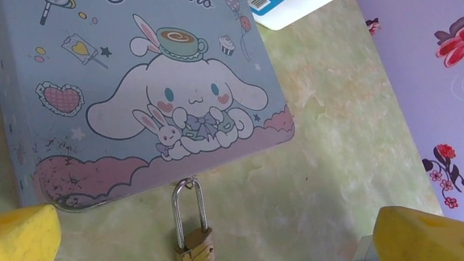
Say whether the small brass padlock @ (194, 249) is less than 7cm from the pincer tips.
Nope
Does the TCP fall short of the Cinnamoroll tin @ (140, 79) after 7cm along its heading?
Yep
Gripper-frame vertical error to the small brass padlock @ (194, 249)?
Down: 11.5cm
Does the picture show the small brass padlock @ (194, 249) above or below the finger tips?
Below
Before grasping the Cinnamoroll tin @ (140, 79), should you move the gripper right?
Nope
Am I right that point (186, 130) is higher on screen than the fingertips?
Yep
